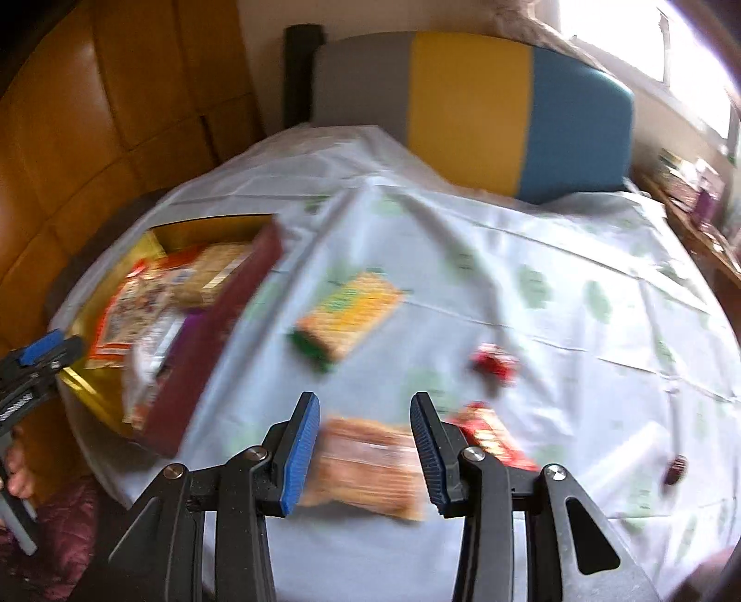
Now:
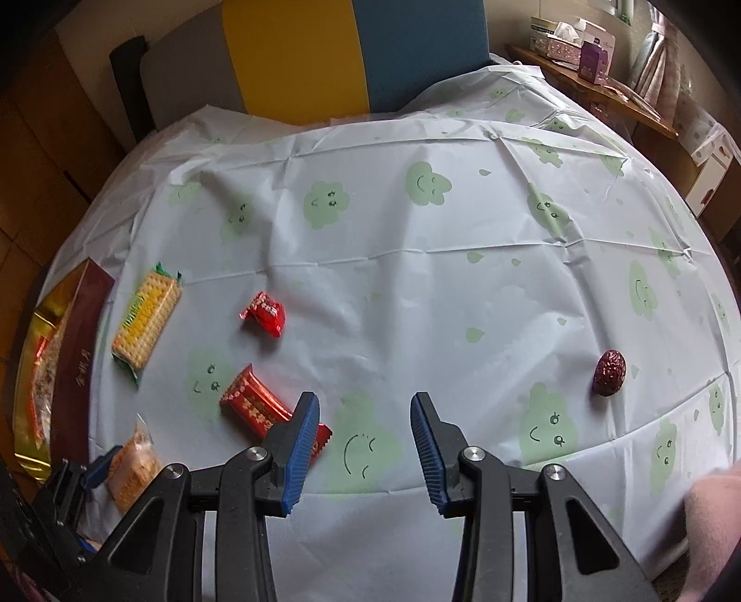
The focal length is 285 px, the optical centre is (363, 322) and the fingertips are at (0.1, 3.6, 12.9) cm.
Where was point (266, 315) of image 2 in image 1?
[505, 366]
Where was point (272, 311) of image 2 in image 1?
[511, 365]
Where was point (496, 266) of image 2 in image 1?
[631, 381]
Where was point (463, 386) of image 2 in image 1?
[608, 457]
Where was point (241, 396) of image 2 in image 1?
[473, 426]
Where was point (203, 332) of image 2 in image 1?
[427, 355]
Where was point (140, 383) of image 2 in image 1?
[331, 374]
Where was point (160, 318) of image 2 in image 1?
[378, 322]
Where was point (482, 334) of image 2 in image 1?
[620, 425]
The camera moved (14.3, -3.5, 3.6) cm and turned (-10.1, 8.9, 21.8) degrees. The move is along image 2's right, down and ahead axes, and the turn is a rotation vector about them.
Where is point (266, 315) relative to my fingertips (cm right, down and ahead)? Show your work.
Match in image 1: (505, 366)
Lens distortion: too large to triangulate
Depth ≈ 18.9 cm
Right of the camera ≈ -6.8 cm
Down from the camera ≈ -0.5 cm
Offset = (right, down, depth) − fingertips = (-6.8, -0.5, 18.9) − (0.1, 3.6, 12.9) = (-6.9, -4.1, 6.0) cm
Is that point where the fingertips would close? no
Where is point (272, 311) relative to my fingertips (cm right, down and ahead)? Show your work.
Match in image 1: (511, 365)
Lens distortion: too large to triangulate
Depth ≈ 19.0 cm
Right of the camera ≈ -6.4 cm
Down from the camera ≈ -0.8 cm
Offset = (right, down, depth) − fingertips = (-6.4, -0.8, 19.0) − (0.1, 3.6, 12.9) = (-6.5, -4.4, 6.1) cm
Is that point where the fingertips would close? no
